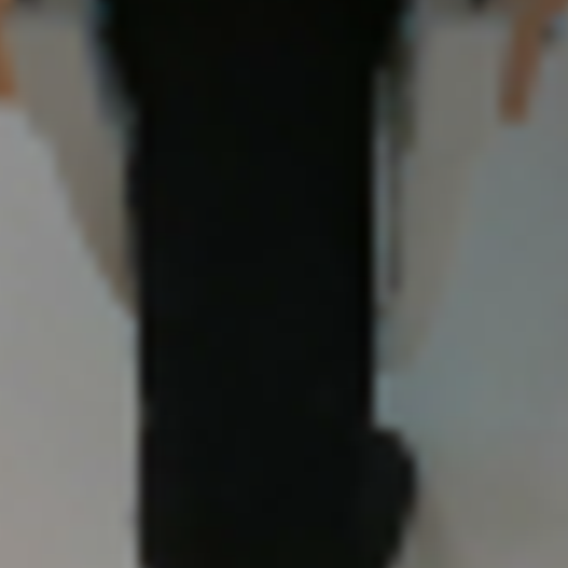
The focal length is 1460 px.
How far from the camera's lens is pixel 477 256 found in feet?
0.802

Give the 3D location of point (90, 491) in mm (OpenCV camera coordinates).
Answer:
(-39, 42, 297)

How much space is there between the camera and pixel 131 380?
0.915 feet

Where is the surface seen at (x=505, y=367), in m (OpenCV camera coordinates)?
(0.039, 0.015, 0.254)

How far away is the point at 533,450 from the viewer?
0.261 meters

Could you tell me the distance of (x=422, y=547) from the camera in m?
0.279

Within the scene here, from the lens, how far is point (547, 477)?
263 mm

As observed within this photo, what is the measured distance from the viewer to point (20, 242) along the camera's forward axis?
27.1 cm

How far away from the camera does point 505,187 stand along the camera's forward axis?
23.6 cm

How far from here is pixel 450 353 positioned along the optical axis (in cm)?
25.6

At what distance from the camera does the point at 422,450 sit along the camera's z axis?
0.877 feet
